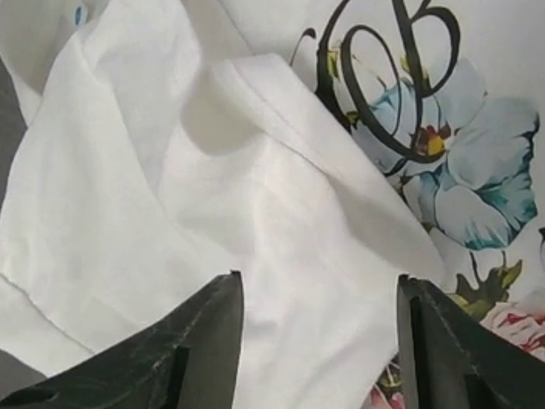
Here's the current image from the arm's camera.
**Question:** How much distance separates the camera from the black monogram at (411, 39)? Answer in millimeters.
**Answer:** 182 mm.

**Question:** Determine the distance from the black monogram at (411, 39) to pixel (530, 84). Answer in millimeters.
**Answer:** 40 mm.

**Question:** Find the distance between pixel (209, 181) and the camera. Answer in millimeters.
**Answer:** 230 mm.

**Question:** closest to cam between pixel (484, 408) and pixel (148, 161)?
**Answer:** Pixel (484, 408).

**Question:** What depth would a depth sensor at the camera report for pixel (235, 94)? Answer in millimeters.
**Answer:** 220 mm.

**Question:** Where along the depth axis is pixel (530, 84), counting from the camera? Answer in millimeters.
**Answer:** 159 mm.

